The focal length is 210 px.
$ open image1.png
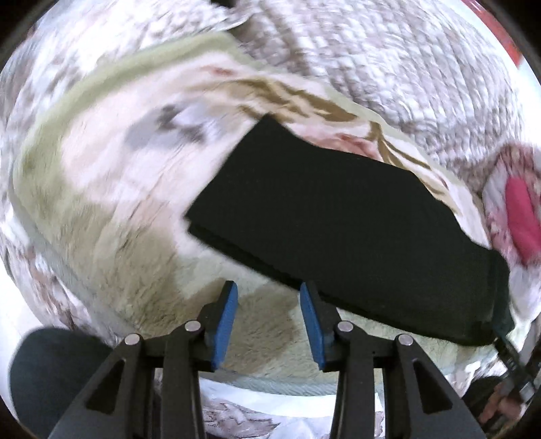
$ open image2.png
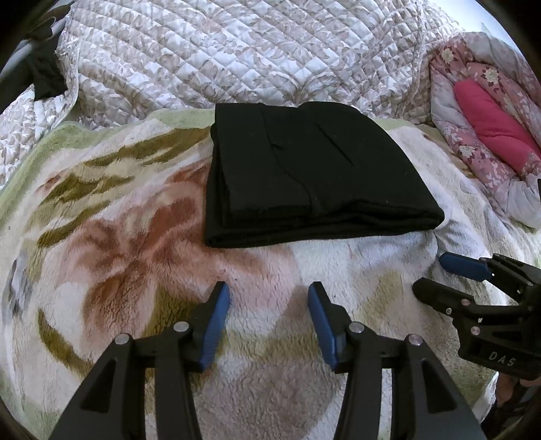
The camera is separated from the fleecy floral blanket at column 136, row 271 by 13.1cm.
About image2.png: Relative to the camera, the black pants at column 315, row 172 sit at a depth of 15.5cm.
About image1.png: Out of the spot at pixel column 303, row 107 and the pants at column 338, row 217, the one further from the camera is the spot at pixel column 303, row 107.
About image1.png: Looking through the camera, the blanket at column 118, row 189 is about 11.3cm away.
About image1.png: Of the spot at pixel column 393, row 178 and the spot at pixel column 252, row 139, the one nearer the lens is the spot at pixel column 252, row 139.
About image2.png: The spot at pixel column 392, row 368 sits 6.1cm from the camera.
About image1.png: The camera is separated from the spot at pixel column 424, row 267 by 15.7cm.
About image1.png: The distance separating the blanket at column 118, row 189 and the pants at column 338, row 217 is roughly 16.4cm.
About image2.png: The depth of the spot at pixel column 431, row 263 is 13.9cm.
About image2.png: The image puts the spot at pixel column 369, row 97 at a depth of 34.4cm.
